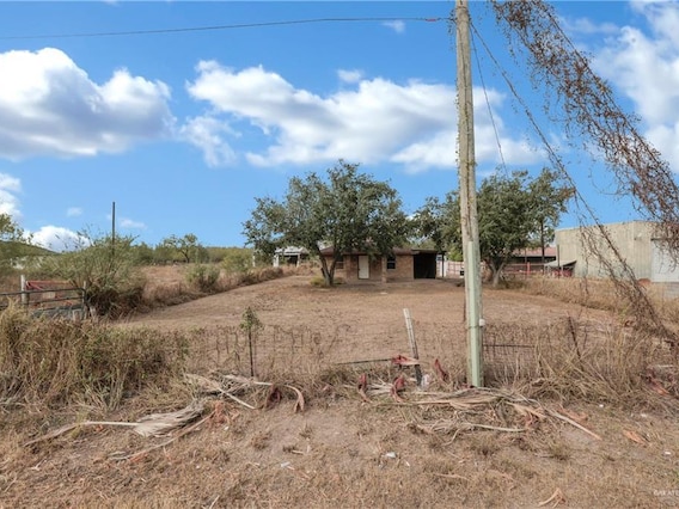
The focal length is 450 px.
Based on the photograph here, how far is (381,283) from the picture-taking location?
97.8ft

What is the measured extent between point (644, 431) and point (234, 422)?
361 centimetres

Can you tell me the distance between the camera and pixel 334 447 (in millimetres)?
3594

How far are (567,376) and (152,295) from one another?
15816 mm

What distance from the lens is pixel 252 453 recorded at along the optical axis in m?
3.53

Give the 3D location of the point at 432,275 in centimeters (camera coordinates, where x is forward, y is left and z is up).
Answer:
(3647, -756, -171)

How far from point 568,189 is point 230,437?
4.29 m

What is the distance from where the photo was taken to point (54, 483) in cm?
321

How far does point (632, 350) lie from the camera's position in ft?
15.2

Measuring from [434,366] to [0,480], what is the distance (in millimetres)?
3791

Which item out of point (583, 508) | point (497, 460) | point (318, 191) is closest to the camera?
point (583, 508)

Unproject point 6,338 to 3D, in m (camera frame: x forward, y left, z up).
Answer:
(4.48, 3.33, -0.84)

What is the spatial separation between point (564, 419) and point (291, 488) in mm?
2497

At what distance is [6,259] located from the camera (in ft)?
76.8

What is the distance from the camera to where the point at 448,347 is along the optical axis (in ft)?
23.3

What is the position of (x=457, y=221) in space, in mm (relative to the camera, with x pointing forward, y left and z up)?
(22594, -5955, 1659)

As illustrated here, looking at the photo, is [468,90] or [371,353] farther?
[371,353]

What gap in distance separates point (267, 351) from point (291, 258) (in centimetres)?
4634

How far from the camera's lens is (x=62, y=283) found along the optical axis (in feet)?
46.6

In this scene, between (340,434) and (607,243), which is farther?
(607,243)

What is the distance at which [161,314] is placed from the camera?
15227 millimetres

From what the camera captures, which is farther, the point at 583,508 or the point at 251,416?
the point at 251,416

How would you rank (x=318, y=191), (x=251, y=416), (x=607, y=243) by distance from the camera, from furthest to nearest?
(x=318, y=191) → (x=607, y=243) → (x=251, y=416)
